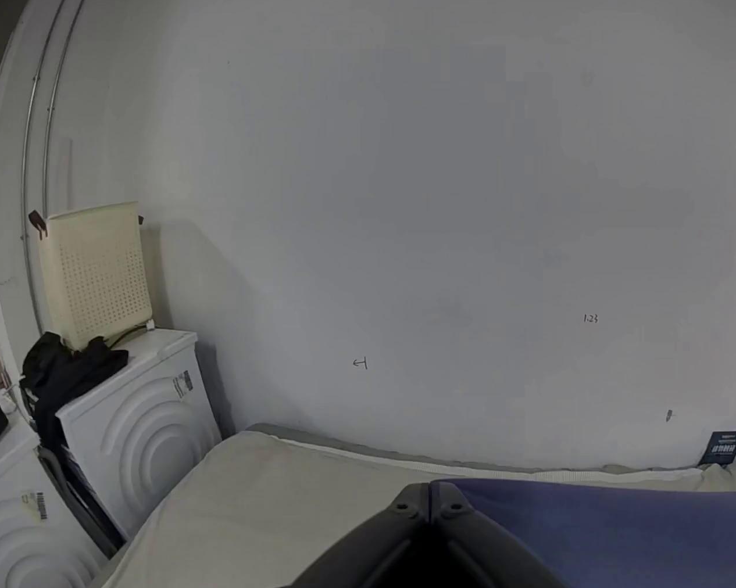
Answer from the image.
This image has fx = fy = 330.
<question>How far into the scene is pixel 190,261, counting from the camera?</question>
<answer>116.5 cm</answer>
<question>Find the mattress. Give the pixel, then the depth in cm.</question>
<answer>258,506, 71.2 cm</answer>
